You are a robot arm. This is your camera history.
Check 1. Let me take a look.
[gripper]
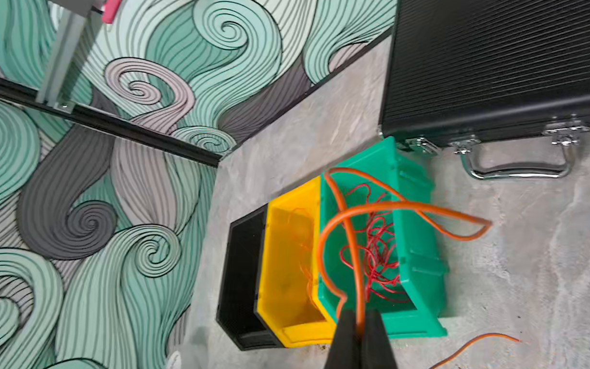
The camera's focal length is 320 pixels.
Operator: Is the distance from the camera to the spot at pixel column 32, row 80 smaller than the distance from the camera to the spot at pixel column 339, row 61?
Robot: No.
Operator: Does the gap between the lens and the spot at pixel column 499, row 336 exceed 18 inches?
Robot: No.
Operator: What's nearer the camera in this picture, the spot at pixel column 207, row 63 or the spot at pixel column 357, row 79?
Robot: spot at pixel column 357, row 79
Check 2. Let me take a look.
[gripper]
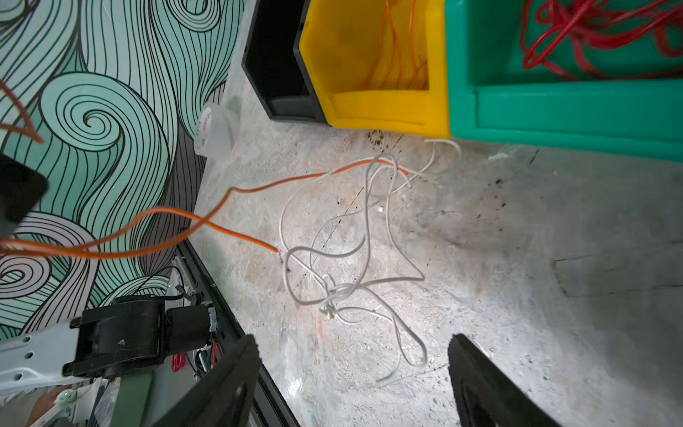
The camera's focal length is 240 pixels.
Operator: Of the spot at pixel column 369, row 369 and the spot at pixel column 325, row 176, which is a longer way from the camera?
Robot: spot at pixel column 325, row 176
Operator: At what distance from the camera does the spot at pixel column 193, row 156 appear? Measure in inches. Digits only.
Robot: 23.0
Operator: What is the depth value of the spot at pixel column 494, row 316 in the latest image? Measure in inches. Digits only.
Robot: 5.9
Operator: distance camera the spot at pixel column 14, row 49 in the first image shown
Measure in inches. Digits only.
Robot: 28.1
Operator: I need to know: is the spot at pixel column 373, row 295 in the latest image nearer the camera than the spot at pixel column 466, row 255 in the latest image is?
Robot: No.
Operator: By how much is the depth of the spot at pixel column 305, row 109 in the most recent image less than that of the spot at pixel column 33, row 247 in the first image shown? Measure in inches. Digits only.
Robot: 21.1
